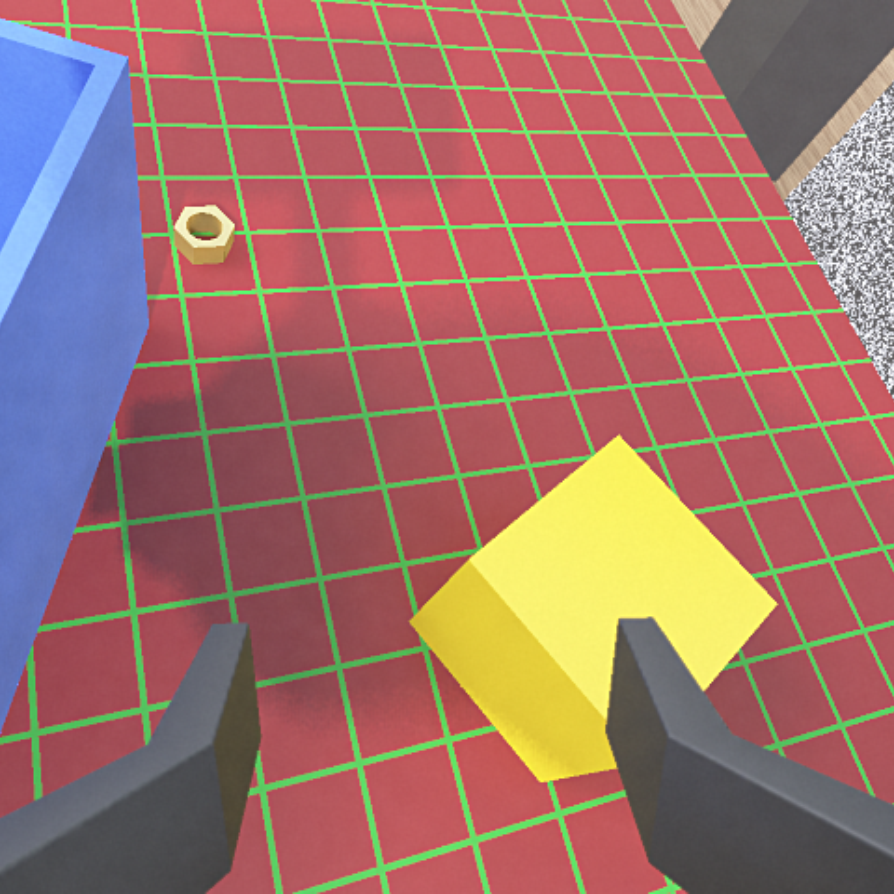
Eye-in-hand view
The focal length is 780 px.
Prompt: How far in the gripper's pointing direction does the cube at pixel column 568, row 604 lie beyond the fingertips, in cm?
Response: Approx. 3.5 cm.

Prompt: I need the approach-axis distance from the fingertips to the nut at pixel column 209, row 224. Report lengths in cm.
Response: 13.0 cm ahead.

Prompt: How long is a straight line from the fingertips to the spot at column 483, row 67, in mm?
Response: I estimate 227 mm.

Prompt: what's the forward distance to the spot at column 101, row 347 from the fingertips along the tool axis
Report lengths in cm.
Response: Looks like 6.7 cm.

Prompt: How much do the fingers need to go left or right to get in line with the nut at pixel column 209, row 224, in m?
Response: Roughly 0.053 m to the left.

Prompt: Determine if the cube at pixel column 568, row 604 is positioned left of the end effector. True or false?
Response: false

